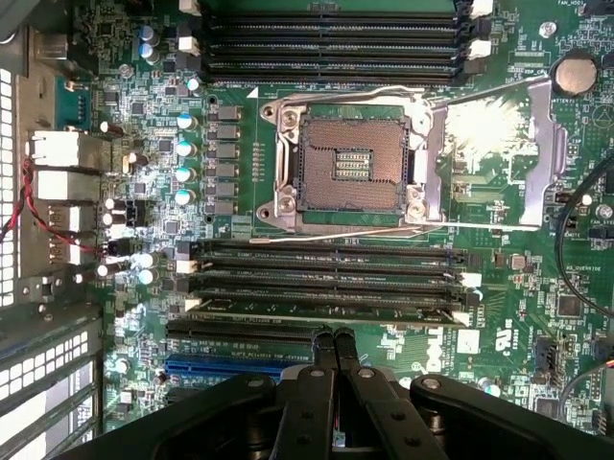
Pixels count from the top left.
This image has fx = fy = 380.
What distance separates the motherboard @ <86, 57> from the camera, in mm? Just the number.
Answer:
204
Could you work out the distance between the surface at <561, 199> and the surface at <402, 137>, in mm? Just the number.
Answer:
85
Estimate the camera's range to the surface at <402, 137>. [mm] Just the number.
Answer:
201
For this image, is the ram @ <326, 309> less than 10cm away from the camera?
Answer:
No
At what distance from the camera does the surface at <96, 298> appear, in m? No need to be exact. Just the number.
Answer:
0.22
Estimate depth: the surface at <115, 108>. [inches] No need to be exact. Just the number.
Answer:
8
